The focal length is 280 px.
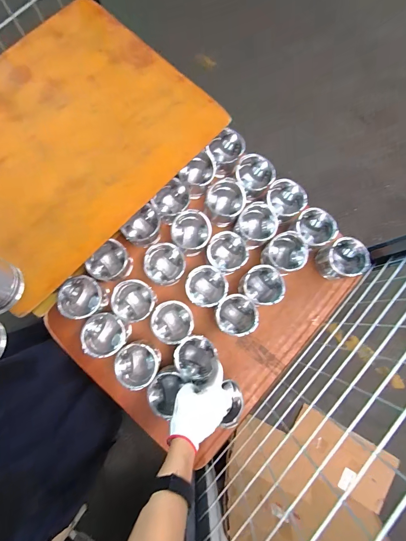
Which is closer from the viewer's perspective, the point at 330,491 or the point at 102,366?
the point at 102,366

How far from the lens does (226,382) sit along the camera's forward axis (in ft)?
1.861

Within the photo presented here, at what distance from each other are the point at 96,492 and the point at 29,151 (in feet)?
3.814

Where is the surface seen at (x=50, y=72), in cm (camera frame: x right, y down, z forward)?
(-36.8, -47.7, 67.5)

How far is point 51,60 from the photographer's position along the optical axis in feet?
2.231

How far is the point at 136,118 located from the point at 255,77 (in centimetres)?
120.6

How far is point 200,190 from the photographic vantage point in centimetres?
69.3

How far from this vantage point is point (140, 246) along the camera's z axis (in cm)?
68.2

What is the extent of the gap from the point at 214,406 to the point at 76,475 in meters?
0.257

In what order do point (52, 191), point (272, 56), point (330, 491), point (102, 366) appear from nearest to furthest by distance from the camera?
point (52, 191)
point (102, 366)
point (330, 491)
point (272, 56)

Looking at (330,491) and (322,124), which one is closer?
(330,491)

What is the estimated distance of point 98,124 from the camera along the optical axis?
64.9 cm

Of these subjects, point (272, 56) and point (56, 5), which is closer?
point (56, 5)

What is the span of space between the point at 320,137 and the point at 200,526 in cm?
198.7

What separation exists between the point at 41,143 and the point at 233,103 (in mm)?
1373

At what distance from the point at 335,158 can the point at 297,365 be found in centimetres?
164.8

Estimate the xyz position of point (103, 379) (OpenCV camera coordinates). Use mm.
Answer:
(-236, 259, 666)

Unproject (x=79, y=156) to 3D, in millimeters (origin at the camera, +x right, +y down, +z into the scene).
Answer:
(-281, -260, 639)

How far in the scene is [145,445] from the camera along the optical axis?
1.166 m

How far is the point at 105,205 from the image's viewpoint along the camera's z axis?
0.607 meters

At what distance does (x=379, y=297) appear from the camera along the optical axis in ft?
1.837

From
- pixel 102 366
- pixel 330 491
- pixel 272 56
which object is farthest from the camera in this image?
pixel 272 56

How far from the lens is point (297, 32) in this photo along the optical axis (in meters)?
1.419
